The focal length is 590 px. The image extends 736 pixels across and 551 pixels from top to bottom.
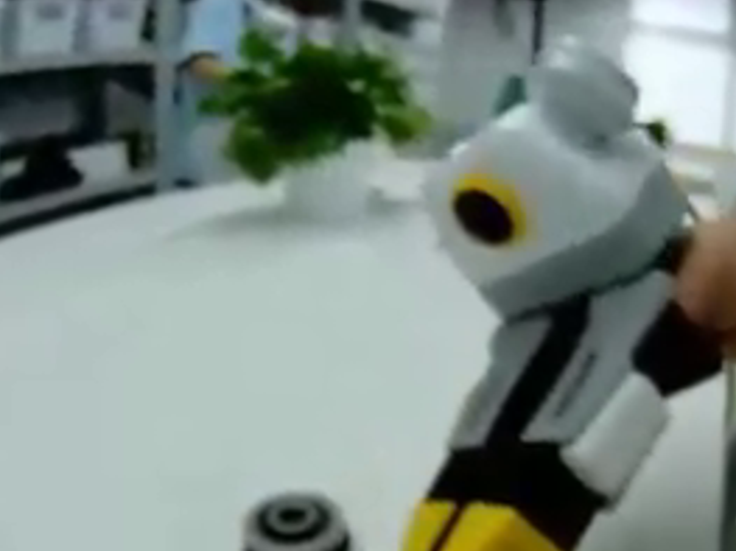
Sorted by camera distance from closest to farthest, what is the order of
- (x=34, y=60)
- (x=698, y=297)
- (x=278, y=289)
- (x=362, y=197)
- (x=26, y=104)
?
(x=698, y=297) < (x=278, y=289) < (x=362, y=197) < (x=34, y=60) < (x=26, y=104)

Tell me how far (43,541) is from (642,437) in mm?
256

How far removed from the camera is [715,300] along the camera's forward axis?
0.192 m

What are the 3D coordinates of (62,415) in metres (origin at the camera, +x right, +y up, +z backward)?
(-0.202, -0.080, -0.345)

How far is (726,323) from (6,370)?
48.7cm

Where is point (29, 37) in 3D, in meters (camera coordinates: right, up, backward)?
(-1.270, 0.950, -1.845)

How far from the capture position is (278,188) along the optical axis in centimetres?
136.8

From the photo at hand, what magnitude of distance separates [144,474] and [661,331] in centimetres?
25.5

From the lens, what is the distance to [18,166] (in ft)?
7.085

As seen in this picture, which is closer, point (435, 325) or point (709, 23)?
point (435, 325)

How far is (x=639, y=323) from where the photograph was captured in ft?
0.524

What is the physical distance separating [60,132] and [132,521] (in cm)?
271.7

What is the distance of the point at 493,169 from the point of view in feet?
0.599

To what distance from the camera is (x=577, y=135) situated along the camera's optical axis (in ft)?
0.583

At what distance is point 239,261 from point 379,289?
0.208 meters

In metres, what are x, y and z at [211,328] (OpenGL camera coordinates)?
(-0.131, -0.040, -0.486)

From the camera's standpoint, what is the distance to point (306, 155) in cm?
88.7

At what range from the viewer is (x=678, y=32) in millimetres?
4149

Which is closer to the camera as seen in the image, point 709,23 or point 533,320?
point 533,320

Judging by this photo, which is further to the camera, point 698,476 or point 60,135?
point 60,135

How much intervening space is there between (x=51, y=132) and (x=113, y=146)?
0.329 metres

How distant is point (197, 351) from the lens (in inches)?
17.36

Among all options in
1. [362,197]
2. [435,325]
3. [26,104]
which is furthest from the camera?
[26,104]
